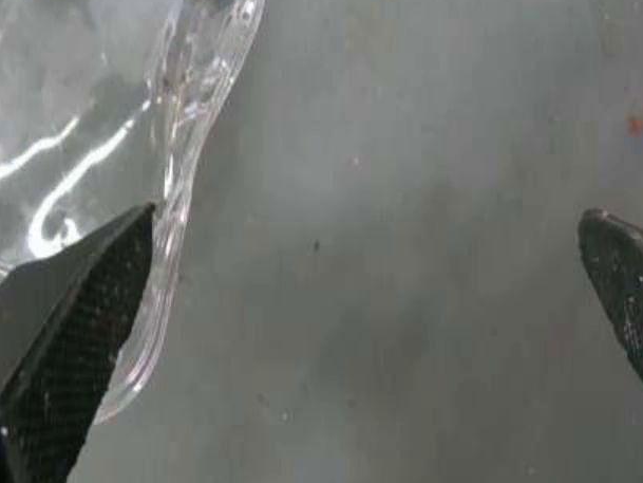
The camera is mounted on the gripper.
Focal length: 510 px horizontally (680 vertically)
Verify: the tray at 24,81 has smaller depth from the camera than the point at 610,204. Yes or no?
Yes
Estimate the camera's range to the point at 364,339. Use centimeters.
~16.9 centimeters
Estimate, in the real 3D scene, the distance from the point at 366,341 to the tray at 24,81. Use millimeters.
~126 millimeters
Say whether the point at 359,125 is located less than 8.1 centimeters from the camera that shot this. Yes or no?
No
